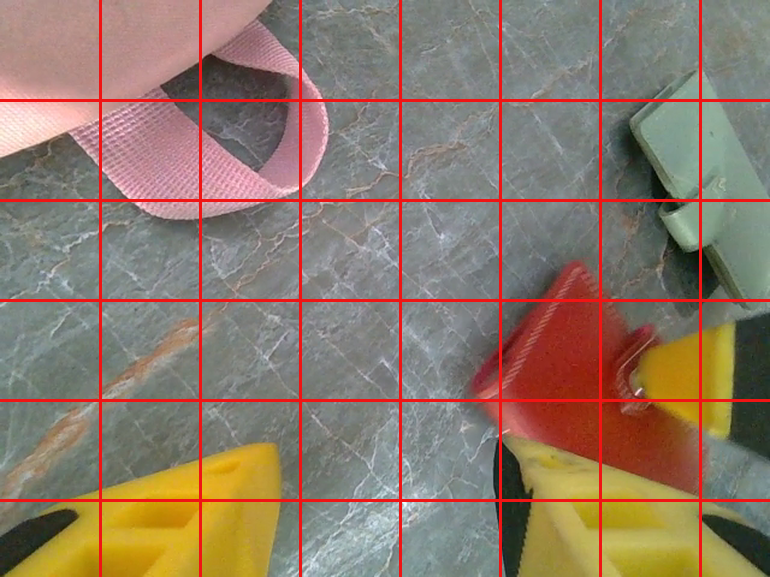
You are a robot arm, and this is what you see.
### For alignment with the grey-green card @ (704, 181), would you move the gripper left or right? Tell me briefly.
Right, as far as I can tell.

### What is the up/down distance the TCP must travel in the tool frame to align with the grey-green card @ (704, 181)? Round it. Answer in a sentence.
That's 2 centimetres up, gripper frame.

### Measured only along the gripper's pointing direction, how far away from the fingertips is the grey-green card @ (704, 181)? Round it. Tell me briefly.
Something like 16 centimetres.

